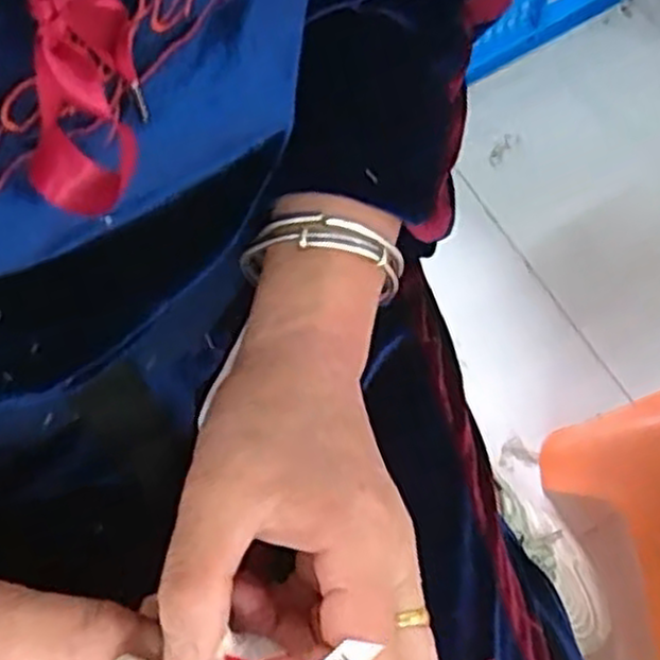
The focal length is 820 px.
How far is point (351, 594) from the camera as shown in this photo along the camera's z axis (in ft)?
0.838

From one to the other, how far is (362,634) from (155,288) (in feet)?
0.556

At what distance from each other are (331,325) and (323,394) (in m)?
0.033

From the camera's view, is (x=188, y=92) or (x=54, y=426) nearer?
(x=188, y=92)

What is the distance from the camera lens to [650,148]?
0.945 metres

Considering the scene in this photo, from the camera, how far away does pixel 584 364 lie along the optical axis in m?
0.855

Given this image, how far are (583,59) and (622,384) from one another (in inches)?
16.09

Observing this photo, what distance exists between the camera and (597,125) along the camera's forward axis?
95.0 centimetres

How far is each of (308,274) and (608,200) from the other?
70.1cm

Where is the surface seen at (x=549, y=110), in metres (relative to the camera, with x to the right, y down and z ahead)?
(0.263, -0.261, 0.960)

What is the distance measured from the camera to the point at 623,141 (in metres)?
0.946

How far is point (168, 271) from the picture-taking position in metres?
0.350

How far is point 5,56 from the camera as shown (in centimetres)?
23.3

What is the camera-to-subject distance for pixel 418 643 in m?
0.272

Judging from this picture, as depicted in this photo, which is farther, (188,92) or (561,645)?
(561,645)

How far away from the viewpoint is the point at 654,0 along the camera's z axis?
0.946m

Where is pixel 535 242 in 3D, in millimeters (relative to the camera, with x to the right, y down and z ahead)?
(230, -97, 897)

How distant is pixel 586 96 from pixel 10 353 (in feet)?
2.674

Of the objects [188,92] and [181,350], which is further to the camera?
[181,350]

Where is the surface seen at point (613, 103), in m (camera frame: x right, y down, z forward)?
(0.341, -0.271, 0.957)

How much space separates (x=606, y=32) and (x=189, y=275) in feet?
2.693
